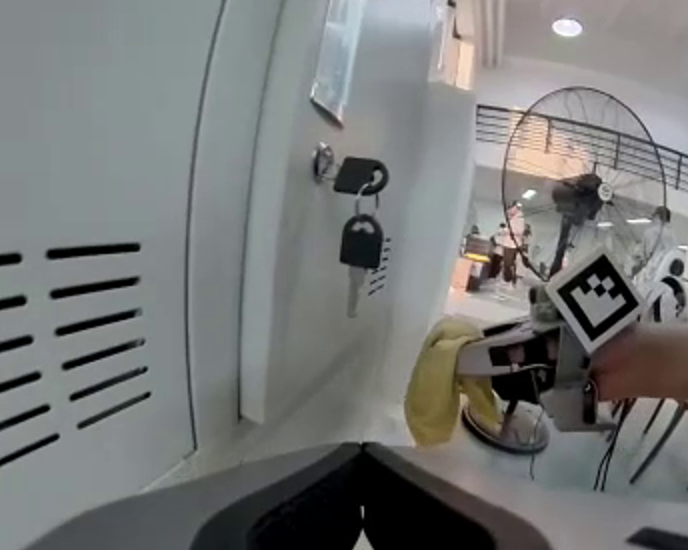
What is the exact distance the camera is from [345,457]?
8.8cm

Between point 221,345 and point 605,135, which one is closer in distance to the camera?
point 221,345

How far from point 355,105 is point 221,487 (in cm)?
20.3

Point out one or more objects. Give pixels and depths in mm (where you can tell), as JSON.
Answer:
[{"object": "door", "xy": [11, 193]}, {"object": "cloth", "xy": [439, 381], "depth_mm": 275}, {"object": "key", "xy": [363, 241], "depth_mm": 145}]

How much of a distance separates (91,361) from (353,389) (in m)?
0.29

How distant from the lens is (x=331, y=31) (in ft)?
0.43

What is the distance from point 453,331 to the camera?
29.8 cm

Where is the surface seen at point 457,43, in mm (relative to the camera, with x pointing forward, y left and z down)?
(4075, -1765, -3751)

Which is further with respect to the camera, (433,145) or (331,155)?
(433,145)

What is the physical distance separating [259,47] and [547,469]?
1.41 m

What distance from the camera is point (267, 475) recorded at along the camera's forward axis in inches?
2.95

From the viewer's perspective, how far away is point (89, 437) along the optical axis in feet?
0.25

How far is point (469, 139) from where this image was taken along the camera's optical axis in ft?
1.26

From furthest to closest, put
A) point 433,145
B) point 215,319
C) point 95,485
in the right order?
point 433,145, point 215,319, point 95,485

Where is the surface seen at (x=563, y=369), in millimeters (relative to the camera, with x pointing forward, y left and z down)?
(207, -179, 74)

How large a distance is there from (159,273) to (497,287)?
14.883 feet

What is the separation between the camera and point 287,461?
84 millimetres

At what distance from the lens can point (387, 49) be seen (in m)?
0.21
